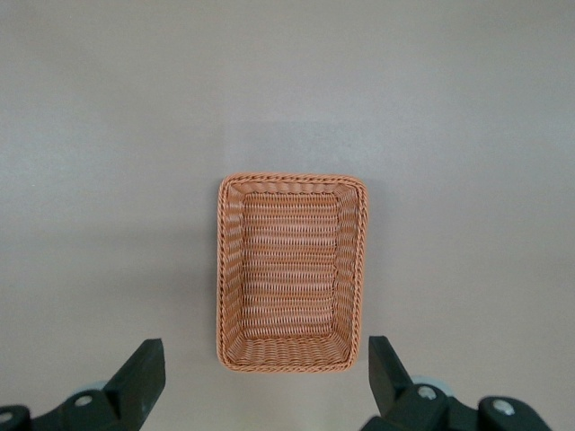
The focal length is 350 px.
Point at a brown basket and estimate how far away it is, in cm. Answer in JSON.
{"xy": [292, 229], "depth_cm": 62.4}
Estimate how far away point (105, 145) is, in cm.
60.1
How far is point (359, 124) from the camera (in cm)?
61.4
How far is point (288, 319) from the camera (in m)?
0.643
